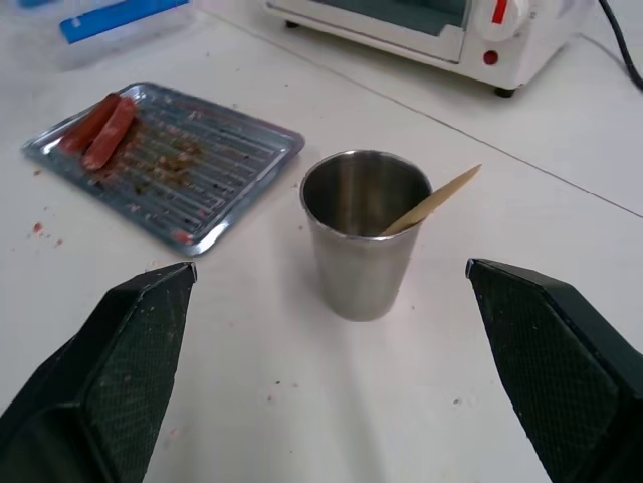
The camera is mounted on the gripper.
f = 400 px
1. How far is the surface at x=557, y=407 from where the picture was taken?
6.7 centimeters
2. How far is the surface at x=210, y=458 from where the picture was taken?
18.8 centimeters
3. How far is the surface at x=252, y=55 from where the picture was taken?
46.4 centimeters
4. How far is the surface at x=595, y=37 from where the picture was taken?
44.4 centimeters
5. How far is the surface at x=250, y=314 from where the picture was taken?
23.9 centimeters
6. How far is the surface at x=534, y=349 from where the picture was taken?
7.4 centimeters
